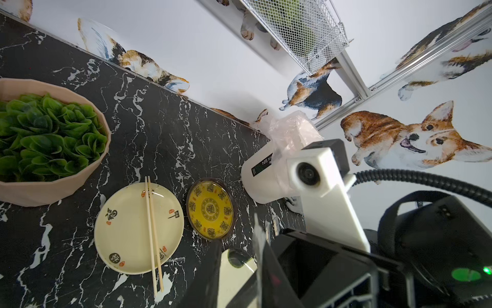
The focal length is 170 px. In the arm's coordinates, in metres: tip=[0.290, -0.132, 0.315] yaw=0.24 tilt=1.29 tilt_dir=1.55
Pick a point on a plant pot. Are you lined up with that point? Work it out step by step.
Plant pot: pixel (38, 193)
Going straight down, the gripper lands at: (110, 288)
Offset right in the image ≈ -0.125 m
Offset up in the image ≈ 0.073 m
Image right, in the arm's axes = (cos(yaw), sin(yaw)) = (cos(0.24), sin(0.24)) = (0.971, 0.238)
Image up, in the arm's axes = (-sin(yaw), cos(yaw)) = (-0.238, 0.971)
Move = offset right × image right + offset up × image up = -0.125 × (0.971, 0.238) + 0.073 × (-0.238, 0.971) = (-0.139, 0.041) m
Goal = tip + move = (0.290, -0.132) + (-0.139, 0.041) = (0.151, -0.091) m
Distance to move = √((-0.139)² + 0.041²) = 0.145 m
Lined up (within 0.02 m)? 0.145 ≥ 0.02, so no
